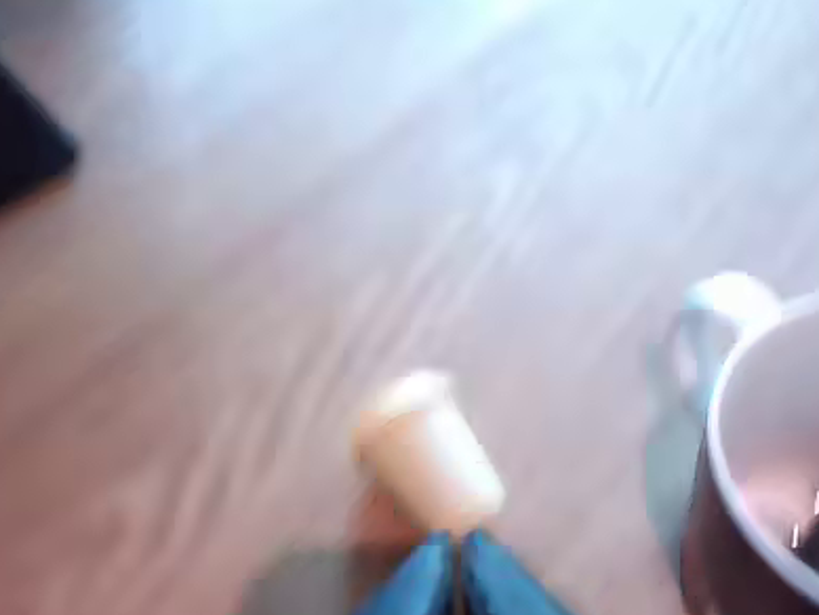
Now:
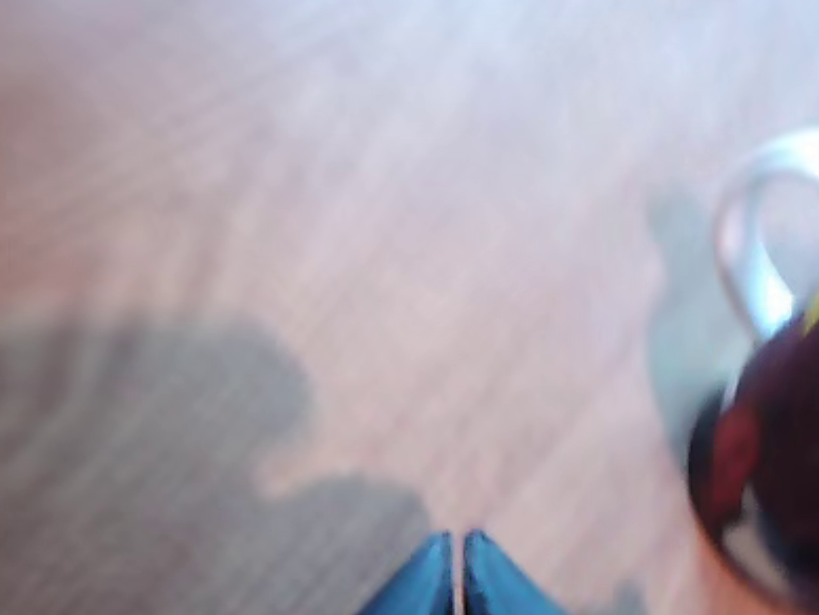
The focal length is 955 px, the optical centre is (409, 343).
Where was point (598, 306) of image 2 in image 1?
[597, 441]
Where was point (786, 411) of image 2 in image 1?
[699, 503]
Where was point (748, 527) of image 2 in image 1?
out of view
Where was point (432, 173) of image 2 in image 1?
[455, 347]
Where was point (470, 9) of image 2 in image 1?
[488, 218]
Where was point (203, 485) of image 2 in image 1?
[267, 603]
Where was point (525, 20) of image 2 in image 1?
[533, 219]
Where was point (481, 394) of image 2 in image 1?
[494, 520]
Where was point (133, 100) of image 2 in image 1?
[228, 318]
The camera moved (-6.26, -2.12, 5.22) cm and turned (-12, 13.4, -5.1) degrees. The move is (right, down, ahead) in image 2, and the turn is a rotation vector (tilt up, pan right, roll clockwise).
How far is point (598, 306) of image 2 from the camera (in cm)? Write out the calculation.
Match in image 1: (597, 441)
Lens distortion: small
With the camera's turn undone = (597, 441) rotated by (12, -13.4, 5.1) degrees = (370, 246)
Parallax in x = 370 - 598 = -228 px
Pixels from centre = 370 - 409 = -39 px
Depth = (focal length · move right - pixels from centre · move ahead) / parallax = (955 · (-6.26) - (-39) · 5.22) / (-228) = (-5978.3 - (-203.58)) / (-228) = -5774.72 / (-228) = 25.3 cm
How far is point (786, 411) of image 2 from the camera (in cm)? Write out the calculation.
Match in image 1: (699, 503)
Lens distortion: small
With the camera's turn undone = (699, 503) rotated by (12, -13.4, 5.1) degrees = (459, 313)
Parallax in x = 459 - 786 = -327 px
Pixels from centre = 459 - 409 = 50 px
Depth = (focal length · move right - pixels from centre · move ahead) / parallax = (955 · (-6.26) - 50 · 5.22) / (-327) = (-5978.3 - 261) / (-327) = -6239.3 / (-327) = 19.1 cm
